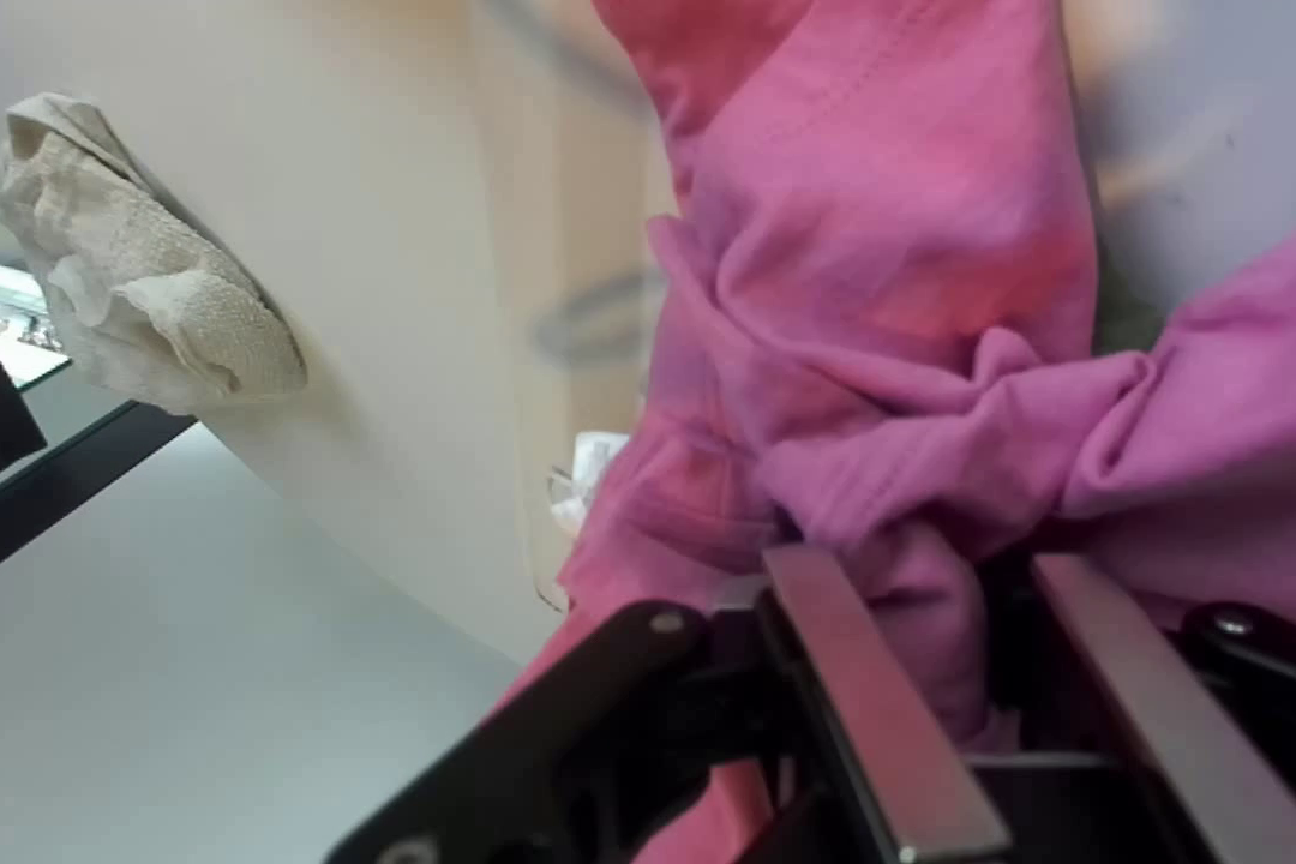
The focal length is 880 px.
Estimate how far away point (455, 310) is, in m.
0.477
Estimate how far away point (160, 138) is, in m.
0.501
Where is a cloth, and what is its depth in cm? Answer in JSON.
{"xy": [173, 334], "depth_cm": 50.1}
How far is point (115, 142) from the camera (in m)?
0.523
